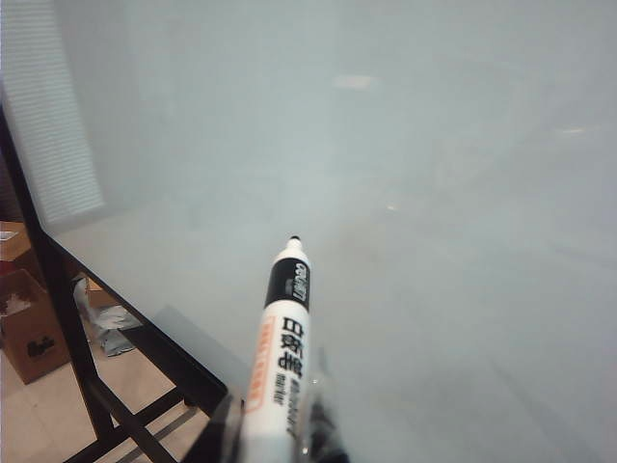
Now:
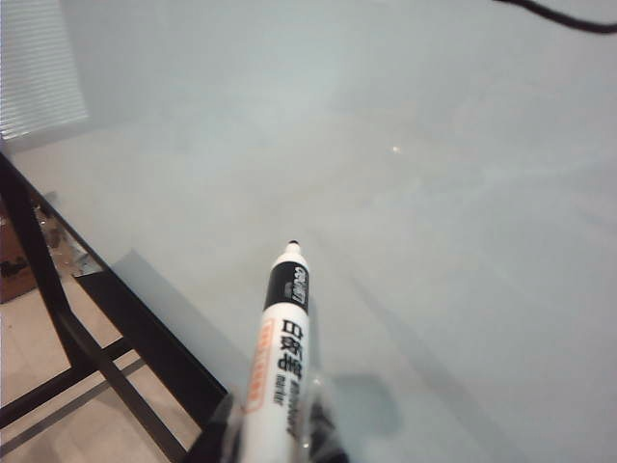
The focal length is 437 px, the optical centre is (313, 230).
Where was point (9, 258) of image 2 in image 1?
[35, 339]
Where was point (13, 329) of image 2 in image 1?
[38, 408]
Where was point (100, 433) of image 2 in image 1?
out of view
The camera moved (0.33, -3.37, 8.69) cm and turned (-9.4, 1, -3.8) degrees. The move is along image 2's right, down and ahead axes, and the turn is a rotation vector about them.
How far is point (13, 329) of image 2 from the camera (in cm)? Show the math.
Same point in image 1: (38, 408)
Lens distortion: small
Corrected for the turn = (38, 408) rotated by (9.4, -1, 3.8) degrees = (32, 313)
Parallax in x = 32 - 13 = 19 px
Pixels from centre = 32 - 313 = -281 px
Depth = (focal length · move right - pixels from centre · move ahead) / parallax = (437 · 0.33 - (-281) · 8.69) / 19 = (144.21 - (-2441.89)) / 19 = 2586.1 / 19 = 136.1 cm
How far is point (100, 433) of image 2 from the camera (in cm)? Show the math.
Same point in image 1: out of view, so can't triangulate
Depth by eye ≈ 112.5 cm
